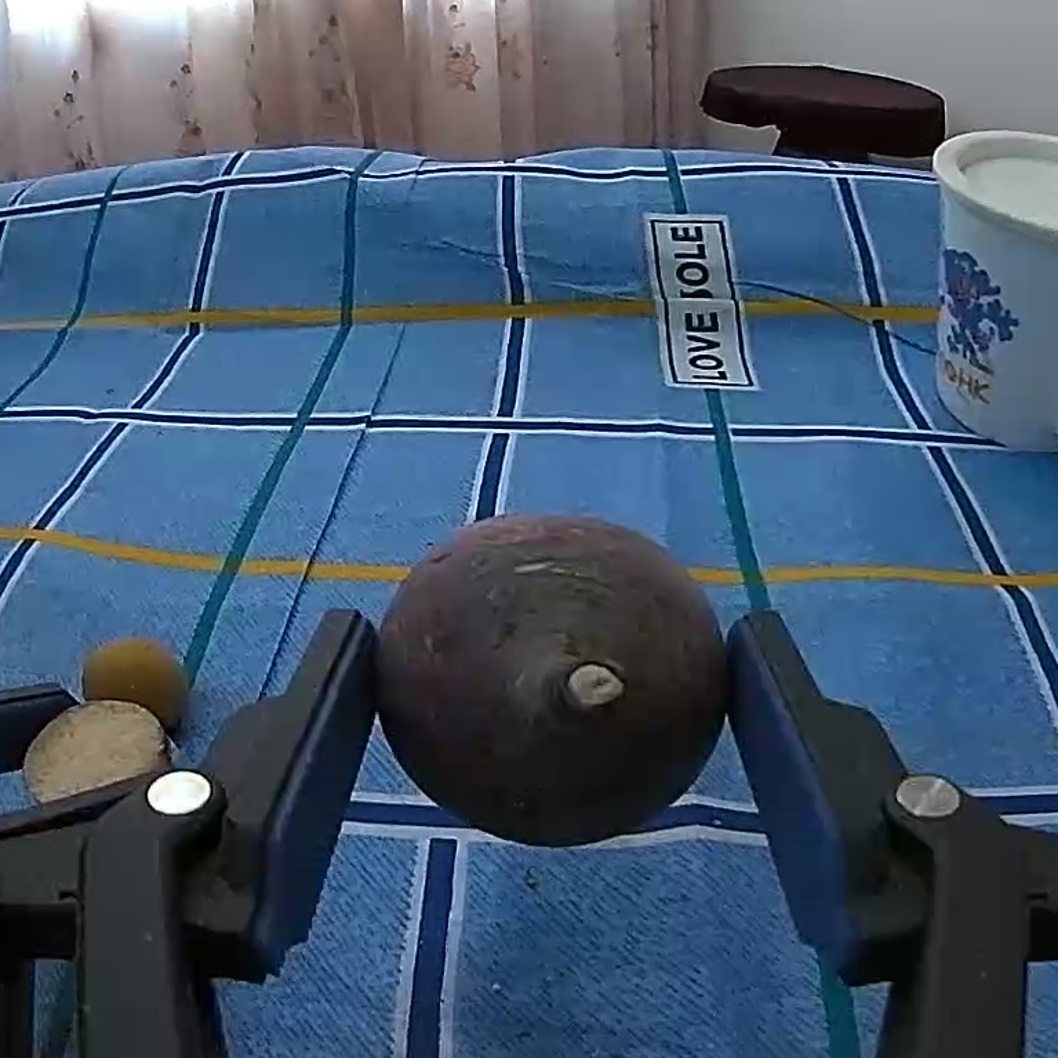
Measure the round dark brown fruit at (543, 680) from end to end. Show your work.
True size ≈ 4.6 cm
Endpoints: (378, 680), (726, 680)
Size in the image = 726 - 378 = 348 px
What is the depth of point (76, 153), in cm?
109.1
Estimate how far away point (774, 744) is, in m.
0.092
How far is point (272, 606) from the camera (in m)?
0.224
